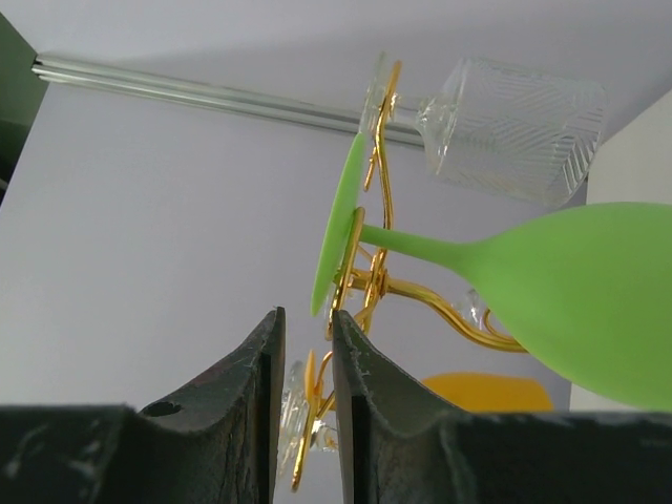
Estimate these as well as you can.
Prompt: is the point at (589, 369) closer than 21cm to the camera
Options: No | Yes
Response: Yes

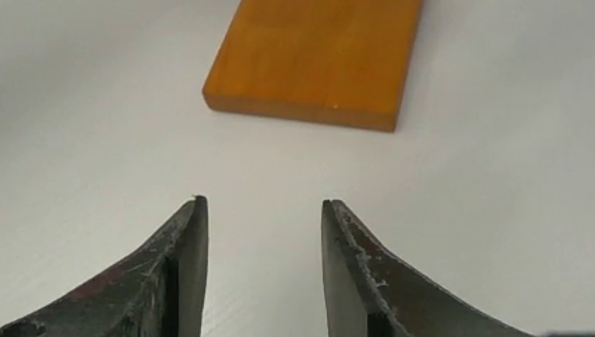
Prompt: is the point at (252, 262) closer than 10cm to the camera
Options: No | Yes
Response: No

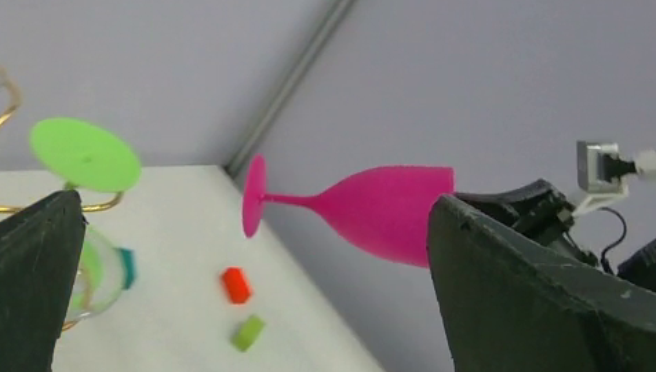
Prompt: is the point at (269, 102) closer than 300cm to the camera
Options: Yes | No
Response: Yes

